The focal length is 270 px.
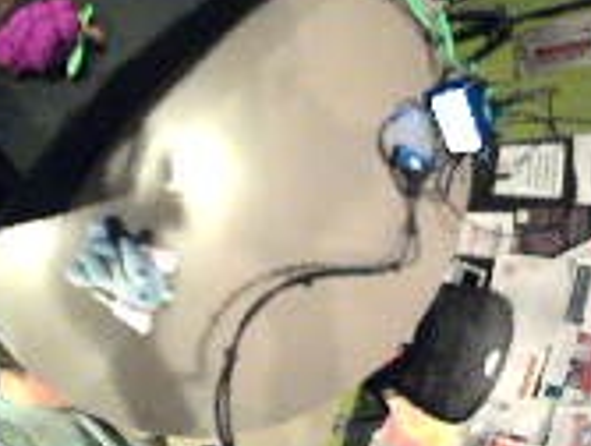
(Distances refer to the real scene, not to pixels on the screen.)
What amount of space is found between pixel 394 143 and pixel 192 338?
404 millimetres

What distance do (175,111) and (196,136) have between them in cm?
3.3

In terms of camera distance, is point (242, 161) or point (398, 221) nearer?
point (242, 161)

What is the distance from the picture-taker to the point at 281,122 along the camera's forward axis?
305 mm

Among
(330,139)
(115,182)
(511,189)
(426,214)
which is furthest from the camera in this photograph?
(511,189)

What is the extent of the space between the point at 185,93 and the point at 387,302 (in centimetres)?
44.2

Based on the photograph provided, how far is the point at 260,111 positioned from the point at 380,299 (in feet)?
1.161

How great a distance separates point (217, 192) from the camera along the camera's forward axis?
27.9 cm

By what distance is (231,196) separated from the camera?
288 millimetres

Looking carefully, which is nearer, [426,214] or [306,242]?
[306,242]

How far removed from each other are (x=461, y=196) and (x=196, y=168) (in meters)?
0.566

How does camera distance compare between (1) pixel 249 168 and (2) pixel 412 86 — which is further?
(2) pixel 412 86

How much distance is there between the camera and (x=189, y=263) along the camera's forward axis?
0.275 m

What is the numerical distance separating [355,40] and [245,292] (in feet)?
1.287

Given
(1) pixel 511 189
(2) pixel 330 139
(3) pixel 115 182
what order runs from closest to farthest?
(3) pixel 115 182
(2) pixel 330 139
(1) pixel 511 189

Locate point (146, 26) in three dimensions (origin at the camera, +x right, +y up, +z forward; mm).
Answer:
(-155, 192, 202)

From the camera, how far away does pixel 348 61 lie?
0.343 metres

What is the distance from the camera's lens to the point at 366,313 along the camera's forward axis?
429mm

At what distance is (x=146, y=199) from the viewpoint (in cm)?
24.2

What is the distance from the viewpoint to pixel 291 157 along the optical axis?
31.9 centimetres

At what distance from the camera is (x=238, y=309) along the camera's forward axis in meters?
0.316

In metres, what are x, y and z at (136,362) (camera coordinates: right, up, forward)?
(-0.179, -0.164, 0.261)

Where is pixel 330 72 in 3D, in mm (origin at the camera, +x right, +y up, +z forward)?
(48, 206, 330)
